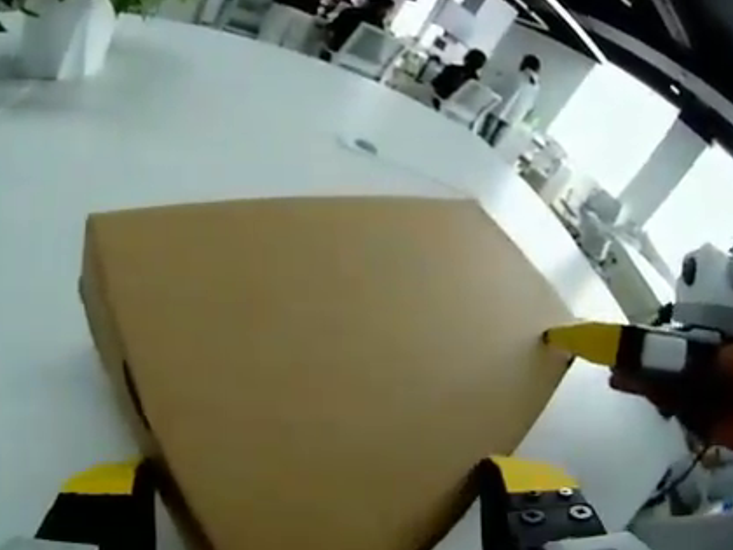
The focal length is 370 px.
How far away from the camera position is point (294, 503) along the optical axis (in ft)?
0.259

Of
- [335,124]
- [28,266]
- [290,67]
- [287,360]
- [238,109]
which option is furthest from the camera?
[290,67]

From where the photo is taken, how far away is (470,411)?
5.28 inches

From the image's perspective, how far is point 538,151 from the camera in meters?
4.454

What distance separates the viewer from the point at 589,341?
7.28 inches

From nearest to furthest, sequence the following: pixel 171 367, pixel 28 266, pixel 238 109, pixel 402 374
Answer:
pixel 171 367 → pixel 402 374 → pixel 28 266 → pixel 238 109

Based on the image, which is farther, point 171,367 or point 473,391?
point 473,391

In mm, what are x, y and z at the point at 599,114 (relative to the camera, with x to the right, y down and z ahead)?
(3558, -2438, 4375)

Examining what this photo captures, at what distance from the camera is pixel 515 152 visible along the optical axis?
4.115 meters

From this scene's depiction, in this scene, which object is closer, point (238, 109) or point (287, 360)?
point (287, 360)

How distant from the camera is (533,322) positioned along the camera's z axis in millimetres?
209

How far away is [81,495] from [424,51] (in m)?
4.256

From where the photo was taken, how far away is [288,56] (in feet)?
2.674

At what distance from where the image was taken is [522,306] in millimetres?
218

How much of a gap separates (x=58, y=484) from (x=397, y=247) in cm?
20.3

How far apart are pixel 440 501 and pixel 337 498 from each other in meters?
0.035

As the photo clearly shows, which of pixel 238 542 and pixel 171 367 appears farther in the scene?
pixel 171 367

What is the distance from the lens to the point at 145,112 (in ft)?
1.115

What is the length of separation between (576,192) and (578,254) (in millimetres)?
4339

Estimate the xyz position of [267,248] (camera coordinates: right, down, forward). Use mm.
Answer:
(-37, -10, 137)

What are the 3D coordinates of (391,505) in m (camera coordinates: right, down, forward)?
(0.009, 0.065, 0.090)

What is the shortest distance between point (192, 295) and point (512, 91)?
3.754m

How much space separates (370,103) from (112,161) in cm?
62.9
